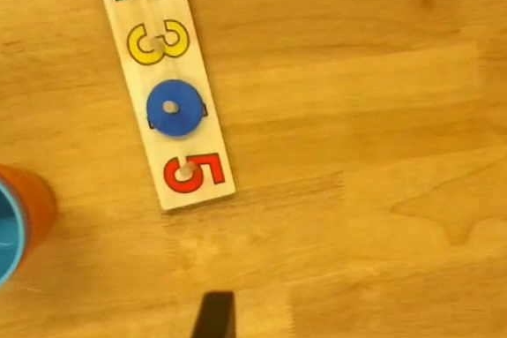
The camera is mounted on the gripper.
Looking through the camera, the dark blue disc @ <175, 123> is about 44.6 centimeters away.
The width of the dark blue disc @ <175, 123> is 3.9 centimeters.
